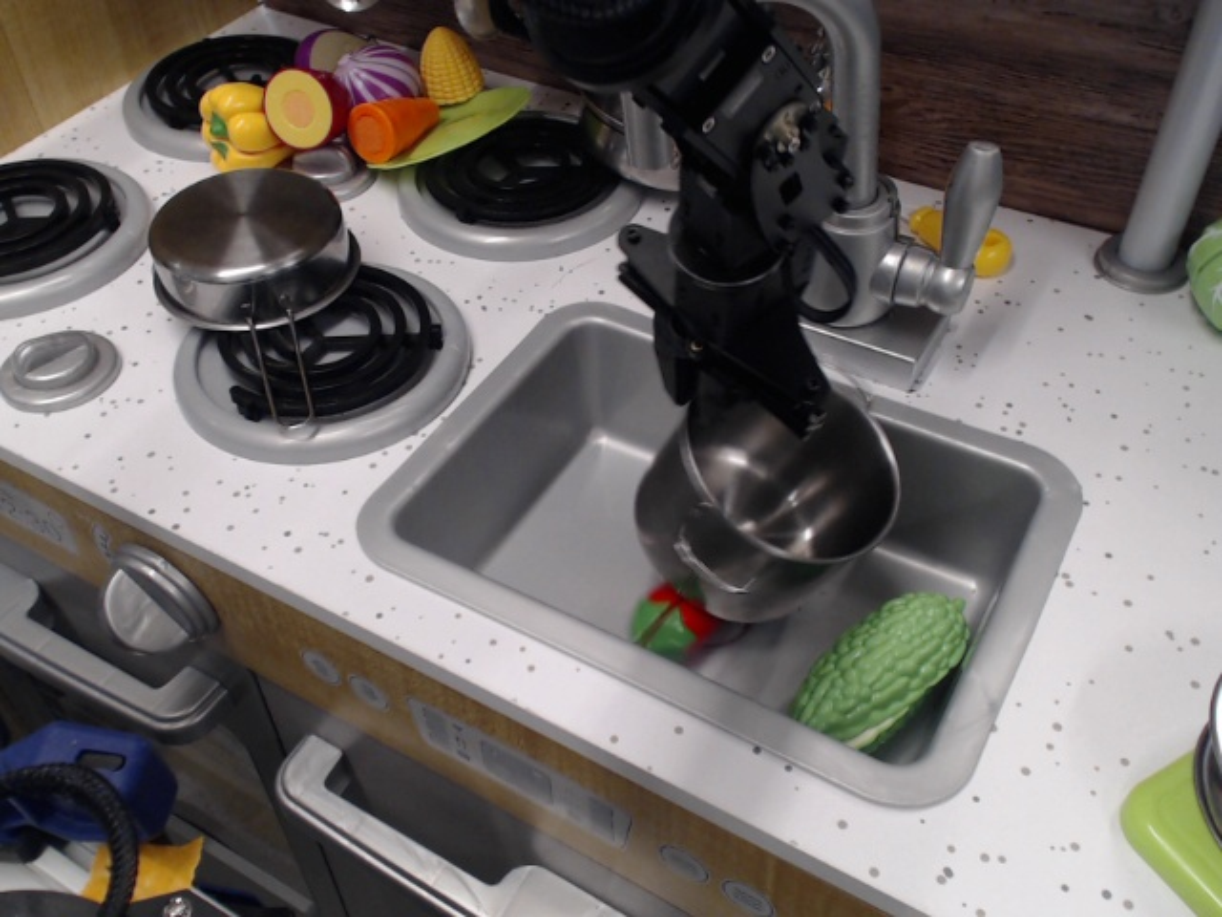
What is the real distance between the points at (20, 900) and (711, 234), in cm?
26.0
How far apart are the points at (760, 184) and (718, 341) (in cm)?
9.6
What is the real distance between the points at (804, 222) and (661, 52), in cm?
12.5
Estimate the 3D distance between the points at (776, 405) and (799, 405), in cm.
0.9
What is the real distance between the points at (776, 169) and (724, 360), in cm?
12.2
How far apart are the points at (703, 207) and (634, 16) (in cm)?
12.7
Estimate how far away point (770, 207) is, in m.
0.336
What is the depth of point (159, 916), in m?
0.263
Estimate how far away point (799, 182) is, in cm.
35.5
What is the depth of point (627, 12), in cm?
23.3
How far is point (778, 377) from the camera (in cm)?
40.8
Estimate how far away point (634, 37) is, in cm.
23.9
